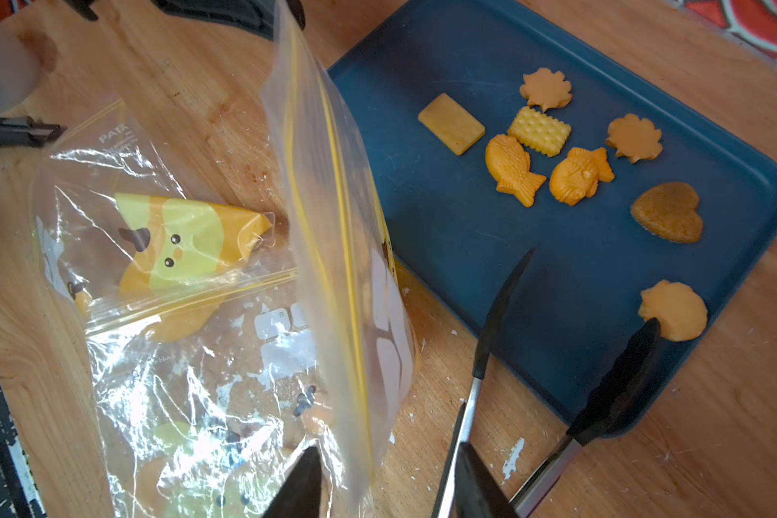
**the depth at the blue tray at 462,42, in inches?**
13.3

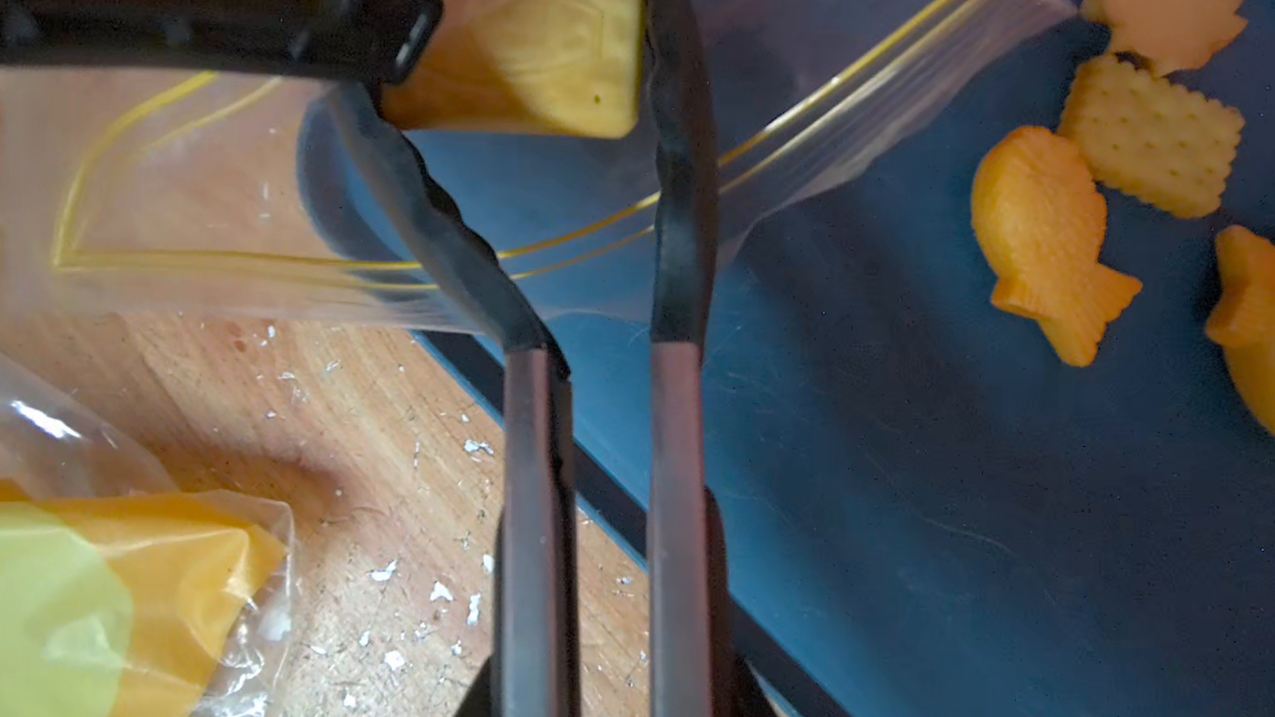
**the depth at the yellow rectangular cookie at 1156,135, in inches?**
7.2

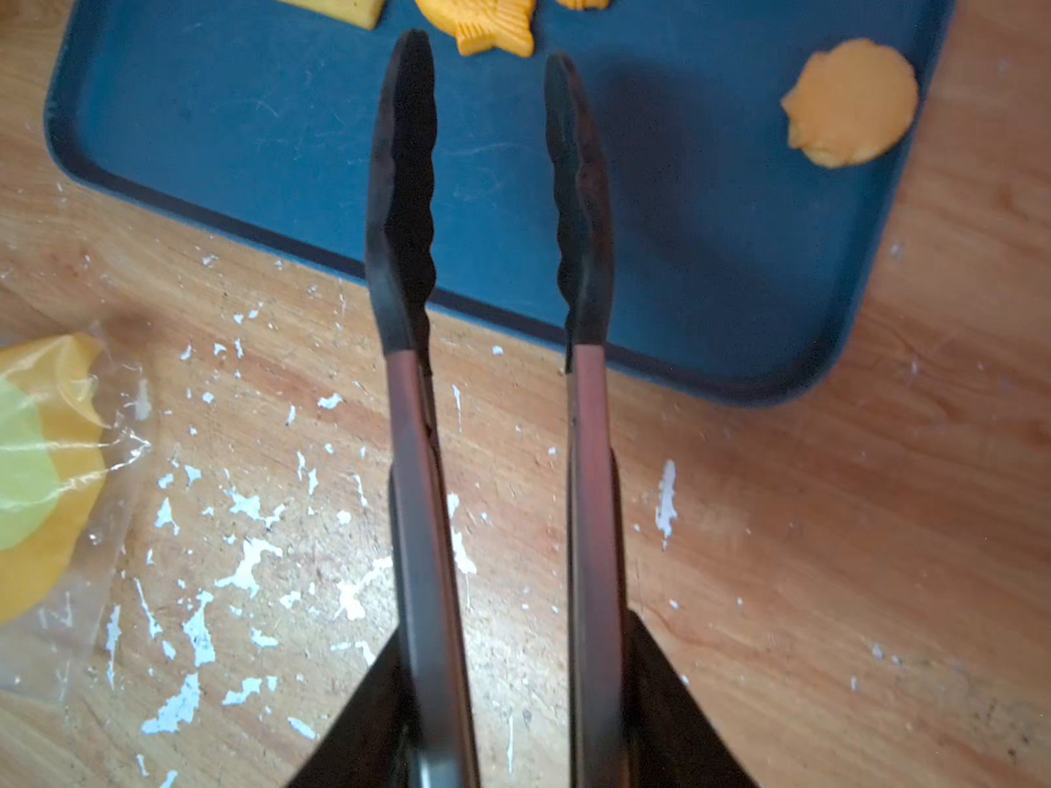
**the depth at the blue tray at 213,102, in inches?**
8.6

